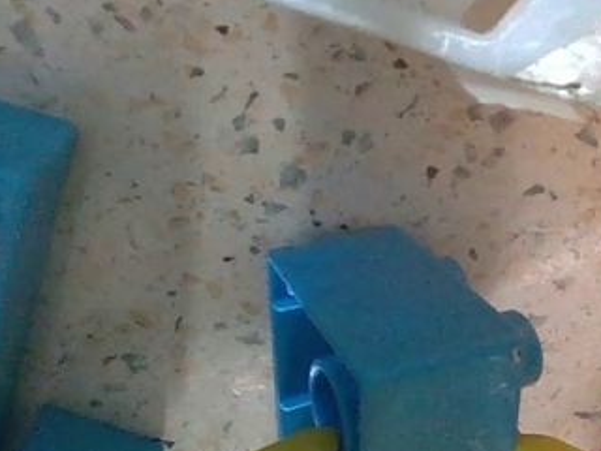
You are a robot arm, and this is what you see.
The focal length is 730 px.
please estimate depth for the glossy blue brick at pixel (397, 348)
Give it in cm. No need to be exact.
I'd say 8 centimeters.

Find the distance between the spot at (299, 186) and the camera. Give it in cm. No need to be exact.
Approximately 10 centimeters.

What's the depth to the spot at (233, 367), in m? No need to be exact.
It's 0.11 meters away.

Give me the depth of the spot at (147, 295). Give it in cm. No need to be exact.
It's about 11 centimeters away.

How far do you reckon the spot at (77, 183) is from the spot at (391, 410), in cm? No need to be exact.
Around 5 centimeters, point to point.

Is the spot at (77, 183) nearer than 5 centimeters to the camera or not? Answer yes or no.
no

